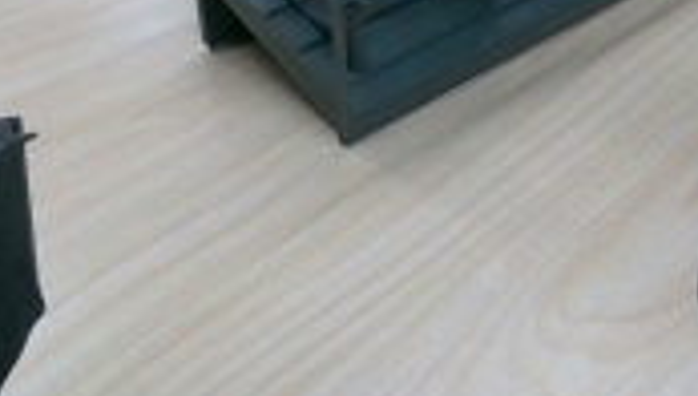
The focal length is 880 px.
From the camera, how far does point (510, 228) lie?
277mm

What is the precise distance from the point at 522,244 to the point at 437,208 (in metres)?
0.029

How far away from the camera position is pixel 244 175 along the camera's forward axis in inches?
11.70

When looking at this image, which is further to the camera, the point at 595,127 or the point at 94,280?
the point at 595,127

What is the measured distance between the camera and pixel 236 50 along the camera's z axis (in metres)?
0.364

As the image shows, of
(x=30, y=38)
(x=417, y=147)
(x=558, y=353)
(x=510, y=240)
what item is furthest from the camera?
(x=30, y=38)

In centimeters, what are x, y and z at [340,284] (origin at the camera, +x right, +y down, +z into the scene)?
(-0.3, 2.4, 25.7)

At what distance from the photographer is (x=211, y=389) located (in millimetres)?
229

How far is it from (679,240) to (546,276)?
0.046 m

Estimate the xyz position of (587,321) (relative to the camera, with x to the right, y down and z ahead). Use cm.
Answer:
(6.4, 3.3, 24.8)

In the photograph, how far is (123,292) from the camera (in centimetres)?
25.5

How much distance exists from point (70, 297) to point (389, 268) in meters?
0.093

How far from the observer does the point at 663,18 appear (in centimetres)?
38.0

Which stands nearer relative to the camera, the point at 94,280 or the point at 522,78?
the point at 94,280

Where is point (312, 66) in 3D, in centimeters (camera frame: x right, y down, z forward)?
(-1.4, -4.8, 31.5)

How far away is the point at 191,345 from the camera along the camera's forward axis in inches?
9.47

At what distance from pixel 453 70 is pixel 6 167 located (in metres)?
0.260

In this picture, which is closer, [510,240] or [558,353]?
[558,353]

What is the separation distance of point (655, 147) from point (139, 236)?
0.178m

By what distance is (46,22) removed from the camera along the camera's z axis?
38.6 cm

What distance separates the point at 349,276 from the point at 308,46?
10.0 centimetres

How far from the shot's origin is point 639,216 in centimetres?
28.2

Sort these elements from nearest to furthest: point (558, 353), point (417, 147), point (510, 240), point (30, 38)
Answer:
point (558, 353), point (510, 240), point (417, 147), point (30, 38)
